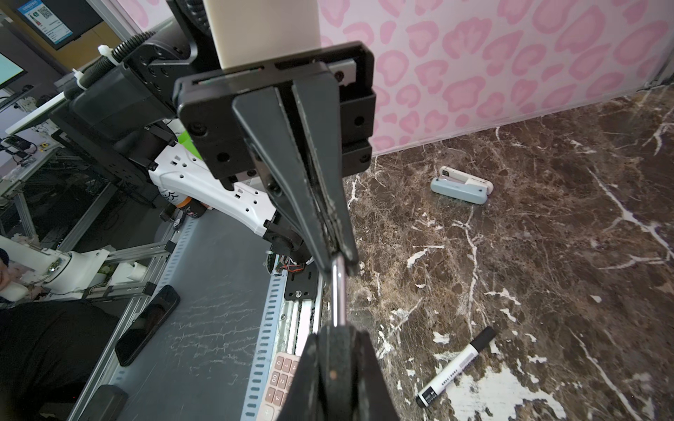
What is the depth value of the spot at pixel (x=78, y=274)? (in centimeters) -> Close to 70.8 cm.
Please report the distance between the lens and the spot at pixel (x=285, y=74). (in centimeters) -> Approximately 11.0 cm.
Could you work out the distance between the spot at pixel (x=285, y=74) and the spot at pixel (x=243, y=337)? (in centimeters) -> Roughly 50.3 cm in a straight line.
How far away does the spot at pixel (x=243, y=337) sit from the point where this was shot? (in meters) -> The camera is 0.479 m from the spot at pixel (x=243, y=337).
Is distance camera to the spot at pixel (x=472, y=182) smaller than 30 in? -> Yes
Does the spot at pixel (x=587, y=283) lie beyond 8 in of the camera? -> Yes
